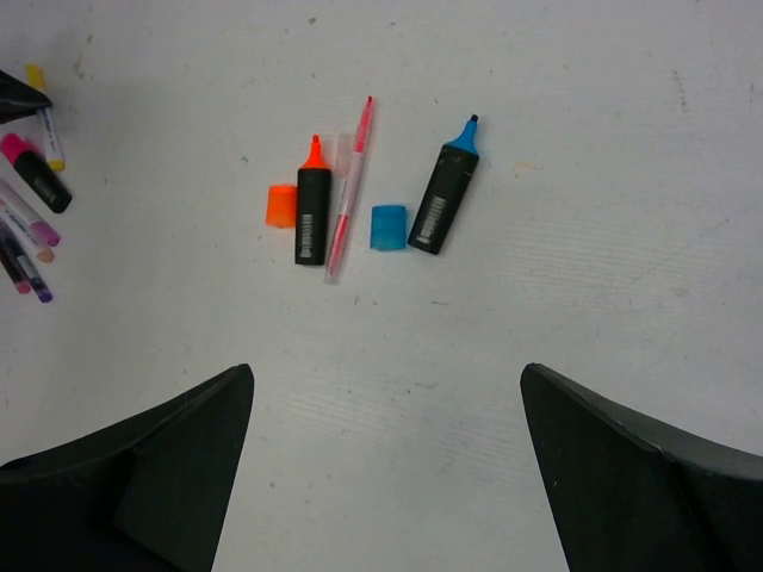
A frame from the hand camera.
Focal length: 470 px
What forward distance along the approach axis separates the fingertips from the highlighter at (314, 175)? Use cm.
=> 21 cm
What's the forward offset of the blue cap at (388, 217) from the fingertips along the tool axis? Use cm.
=> 17 cm
How far must the arm move sideways so the gripper is aligned with the highlighter at (314, 175)? Use cm.
=> 6 cm to the left
